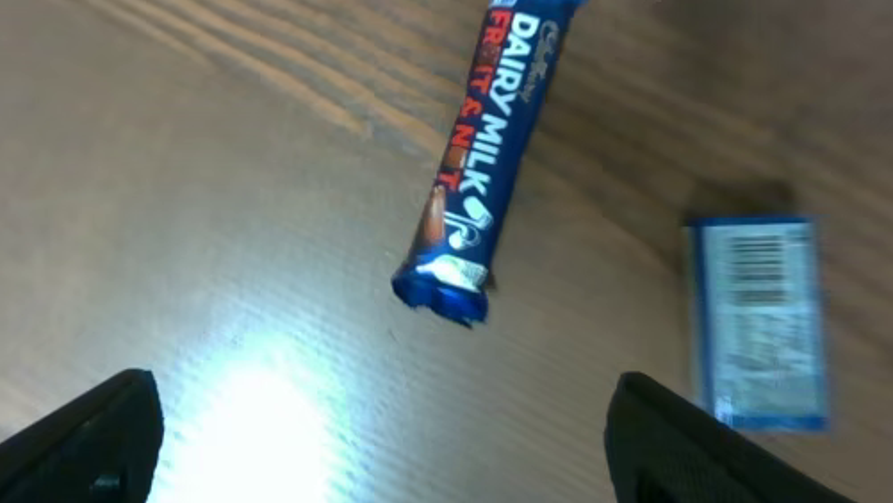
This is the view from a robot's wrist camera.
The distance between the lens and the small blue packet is 20.7 cm.
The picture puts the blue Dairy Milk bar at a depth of 22.3 cm.
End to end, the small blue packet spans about 7.8 cm.
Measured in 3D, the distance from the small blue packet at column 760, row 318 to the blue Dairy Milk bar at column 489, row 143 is 11.6 cm.
